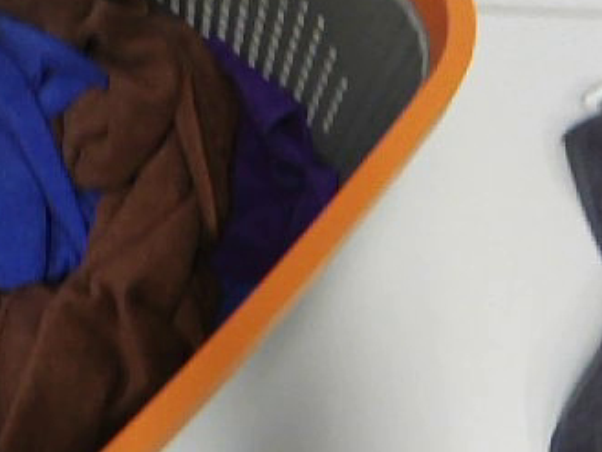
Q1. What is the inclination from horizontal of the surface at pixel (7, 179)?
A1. 15°

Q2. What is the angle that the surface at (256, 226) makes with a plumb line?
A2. 76°

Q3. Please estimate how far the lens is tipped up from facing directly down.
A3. 21°

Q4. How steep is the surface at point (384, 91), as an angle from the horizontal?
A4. 88°

